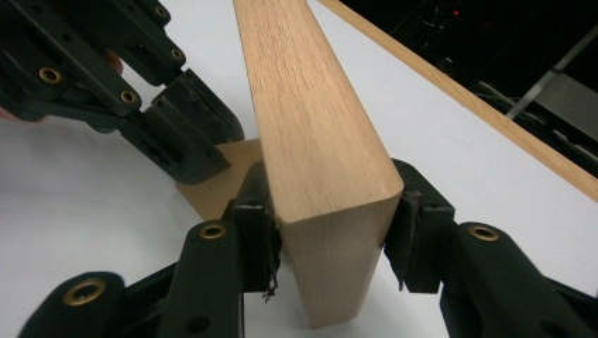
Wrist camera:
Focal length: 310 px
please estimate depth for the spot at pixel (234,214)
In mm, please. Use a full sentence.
From the lens, the spot at pixel (234,214) is about 73 mm away.

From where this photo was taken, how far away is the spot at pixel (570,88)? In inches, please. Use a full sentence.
Seen from the camera, the spot at pixel (570,88) lies at a depth of 52 in.

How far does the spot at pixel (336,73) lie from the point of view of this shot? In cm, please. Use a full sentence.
The spot at pixel (336,73) has a depth from the camera of 9 cm.

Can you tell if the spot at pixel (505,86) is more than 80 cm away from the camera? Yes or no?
yes

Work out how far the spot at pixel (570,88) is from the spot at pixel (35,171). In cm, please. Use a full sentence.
The vector from the spot at pixel (570,88) to the spot at pixel (35,171) has a length of 181 cm.

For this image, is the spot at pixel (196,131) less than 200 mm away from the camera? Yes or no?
yes

